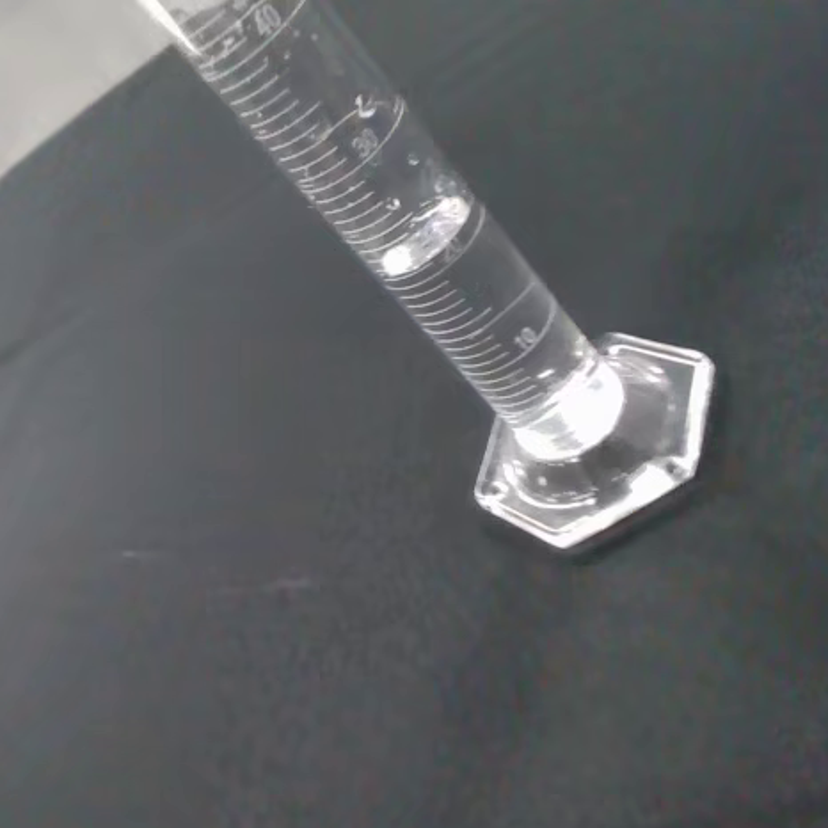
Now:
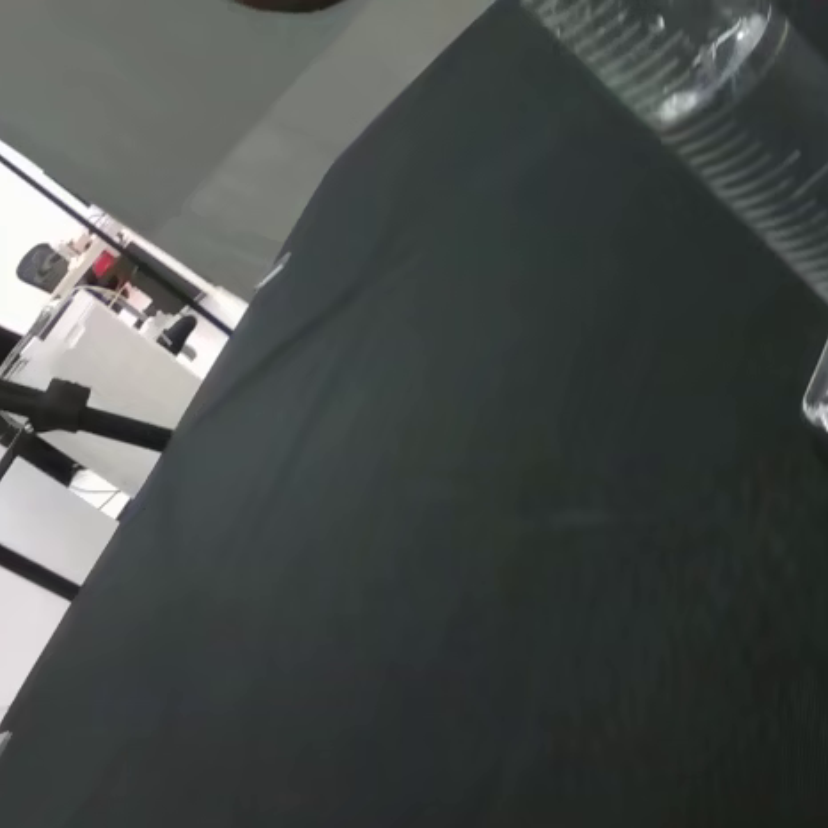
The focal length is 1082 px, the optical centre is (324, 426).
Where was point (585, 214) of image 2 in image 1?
[261, 298]
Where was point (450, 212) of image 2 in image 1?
[118, 277]
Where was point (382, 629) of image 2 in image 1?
[93, 697]
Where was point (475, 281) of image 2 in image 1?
[155, 351]
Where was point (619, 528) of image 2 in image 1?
[325, 594]
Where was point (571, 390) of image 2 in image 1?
[266, 465]
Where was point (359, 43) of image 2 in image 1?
out of view
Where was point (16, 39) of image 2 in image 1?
out of view
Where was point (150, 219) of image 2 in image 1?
out of view
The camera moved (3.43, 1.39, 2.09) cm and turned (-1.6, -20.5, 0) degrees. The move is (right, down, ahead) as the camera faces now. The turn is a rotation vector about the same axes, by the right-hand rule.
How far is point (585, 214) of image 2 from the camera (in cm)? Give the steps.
Match in image 1: (261, 298)
Lens distortion: small
With the camera's turn undone = (261, 298) rotated by (1.6, 20.5, 0) degrees = (659, 260)
Disparity in x = 659 - 585 = 74 px
Pixels from centre = 659 - 324 = 335 px
Depth = (focal length * move right - pixels from centre * move ahead) / disparity = (1082 * 3.43 - 335 * 2.09) / 74 = (3711.26 - 700.15) / 74 = 3011.11 / 74 = 40.7 cm
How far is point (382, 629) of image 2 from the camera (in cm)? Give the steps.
Match in image 1: (93, 697)
Lens distortion: small
With the camera's turn undone = (93, 697) rotated by (1.6, 20.5, 0) degrees = (485, 662)
Disparity in x = 485 - 382 = 103 px
Pixels from centre = 485 - 324 = 161 px
Depth = (focal length * move right - pixels from centre * move ahead) / disparity = (1082 * 3.43 - 161 * 2.09) / 103 = (3711.26 - 336.49) / 103 = 3374.77 / 103 = 32.8 cm
